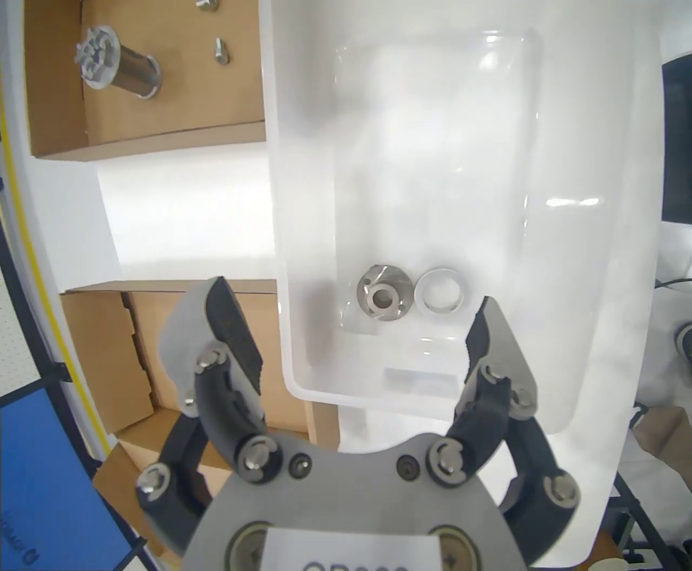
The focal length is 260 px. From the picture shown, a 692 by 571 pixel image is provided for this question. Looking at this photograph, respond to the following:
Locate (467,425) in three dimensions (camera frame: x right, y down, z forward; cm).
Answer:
(3.4, 3.8, 7.0)

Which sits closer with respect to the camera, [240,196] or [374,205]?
[374,205]

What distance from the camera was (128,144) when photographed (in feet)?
0.828

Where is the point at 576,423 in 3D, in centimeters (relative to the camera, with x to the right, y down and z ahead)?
(23.7, 13.9, 24.5)

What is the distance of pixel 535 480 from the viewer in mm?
65

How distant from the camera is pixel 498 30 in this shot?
7.15 inches

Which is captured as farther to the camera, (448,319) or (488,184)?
(448,319)

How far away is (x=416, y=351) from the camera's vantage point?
0.265m

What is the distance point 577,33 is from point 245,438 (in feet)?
1.065

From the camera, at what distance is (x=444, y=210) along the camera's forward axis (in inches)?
8.93

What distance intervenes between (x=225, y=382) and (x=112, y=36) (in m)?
0.344

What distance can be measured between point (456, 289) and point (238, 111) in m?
0.273

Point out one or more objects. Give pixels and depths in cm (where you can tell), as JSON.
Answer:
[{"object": "clear plastic bin", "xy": [304, 392]}, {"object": "grey metal flange hub", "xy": [384, 294], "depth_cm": 24.3}, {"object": "pale ring", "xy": [442, 290]}]

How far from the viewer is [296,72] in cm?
19.4

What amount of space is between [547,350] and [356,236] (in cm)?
20.4

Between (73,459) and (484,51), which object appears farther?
(73,459)

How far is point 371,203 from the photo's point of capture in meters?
0.240

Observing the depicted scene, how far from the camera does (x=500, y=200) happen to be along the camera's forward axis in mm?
214
